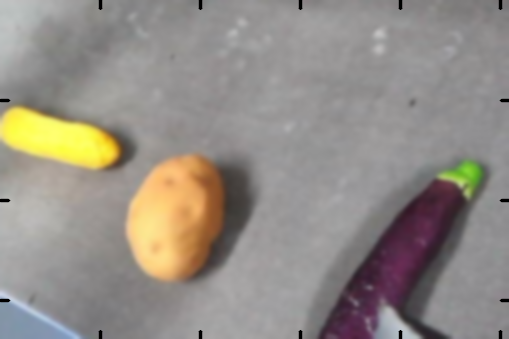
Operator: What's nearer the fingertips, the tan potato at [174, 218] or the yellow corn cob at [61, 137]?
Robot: The tan potato.
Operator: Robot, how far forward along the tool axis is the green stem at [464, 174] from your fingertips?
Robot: 217 millimetres.
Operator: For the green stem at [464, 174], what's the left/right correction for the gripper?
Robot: 174 millimetres to the right.
